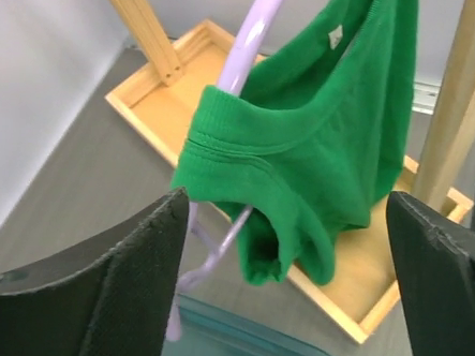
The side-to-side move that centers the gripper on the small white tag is 2.8 cm to the right.
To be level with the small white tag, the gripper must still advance 14.5 cm.
